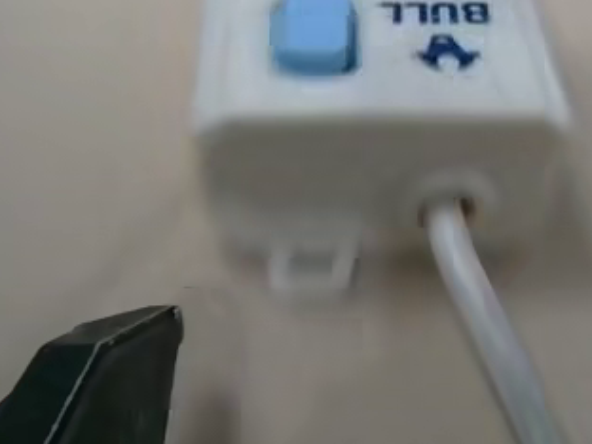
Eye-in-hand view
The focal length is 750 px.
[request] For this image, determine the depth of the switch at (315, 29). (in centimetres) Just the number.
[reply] 11.5
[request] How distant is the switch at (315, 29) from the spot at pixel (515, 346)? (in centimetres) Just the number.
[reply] 5.5
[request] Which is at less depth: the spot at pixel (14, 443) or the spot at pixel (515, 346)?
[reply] spot at pixel (14, 443)
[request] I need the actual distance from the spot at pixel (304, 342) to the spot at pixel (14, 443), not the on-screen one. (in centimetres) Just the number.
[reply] 6.6
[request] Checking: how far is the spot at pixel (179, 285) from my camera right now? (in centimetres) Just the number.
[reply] 13.3
